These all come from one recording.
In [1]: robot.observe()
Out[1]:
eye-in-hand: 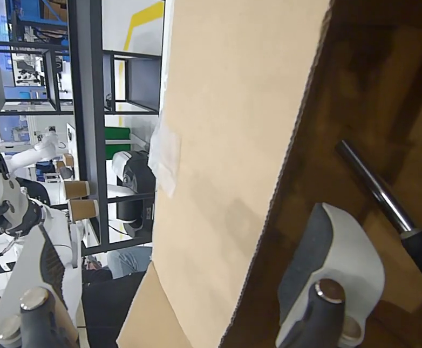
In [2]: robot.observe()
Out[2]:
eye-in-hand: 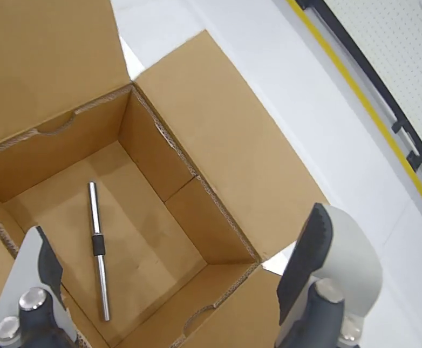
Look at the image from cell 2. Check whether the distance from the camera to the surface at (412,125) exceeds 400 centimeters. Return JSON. {"answer": false}
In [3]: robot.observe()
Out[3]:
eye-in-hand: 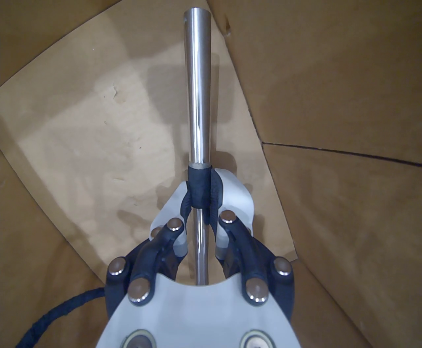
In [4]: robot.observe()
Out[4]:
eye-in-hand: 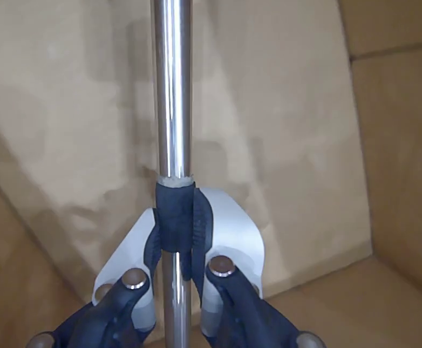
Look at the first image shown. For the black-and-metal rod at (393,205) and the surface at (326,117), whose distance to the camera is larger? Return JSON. {"answer": "surface at (326,117)"}
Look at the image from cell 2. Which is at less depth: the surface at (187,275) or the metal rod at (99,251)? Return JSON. {"answer": "metal rod at (99,251)"}
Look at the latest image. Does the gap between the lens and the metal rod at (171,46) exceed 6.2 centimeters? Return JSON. {"answer": true}
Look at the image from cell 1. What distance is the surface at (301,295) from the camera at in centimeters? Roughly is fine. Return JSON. {"answer_cm": 7}
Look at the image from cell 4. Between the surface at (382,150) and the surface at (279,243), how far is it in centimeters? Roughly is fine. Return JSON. {"answer_cm": 9}
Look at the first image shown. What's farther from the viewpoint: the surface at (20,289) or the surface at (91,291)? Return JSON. {"answer": "surface at (91,291)"}
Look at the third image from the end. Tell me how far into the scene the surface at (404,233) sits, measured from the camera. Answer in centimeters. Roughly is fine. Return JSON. {"answer_cm": 179}
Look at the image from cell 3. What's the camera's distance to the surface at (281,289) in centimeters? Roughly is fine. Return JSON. {"answer_cm": 6}
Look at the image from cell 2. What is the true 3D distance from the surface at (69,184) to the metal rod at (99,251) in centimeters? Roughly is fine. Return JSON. {"answer_cm": 12}
